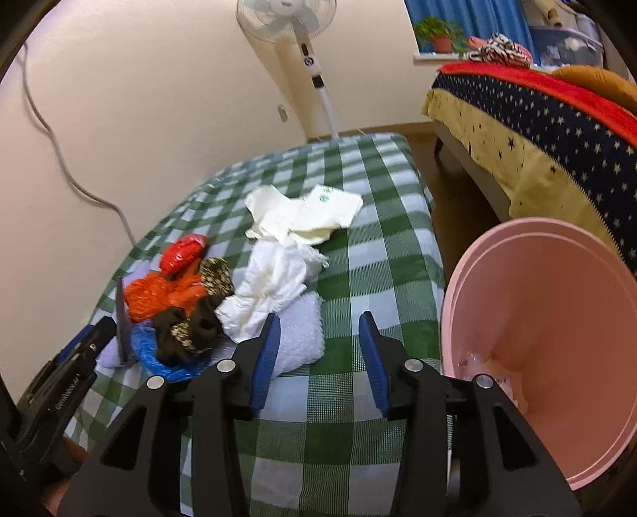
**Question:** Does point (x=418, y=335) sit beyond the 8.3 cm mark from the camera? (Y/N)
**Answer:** Y

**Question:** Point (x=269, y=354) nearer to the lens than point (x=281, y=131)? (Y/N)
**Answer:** Y

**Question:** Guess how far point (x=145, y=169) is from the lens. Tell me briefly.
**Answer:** Looking through the camera, point (x=145, y=169) is about 39.2 cm away.

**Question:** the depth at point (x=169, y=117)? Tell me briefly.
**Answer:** Point (x=169, y=117) appears at a camera distance of 43.8 cm.

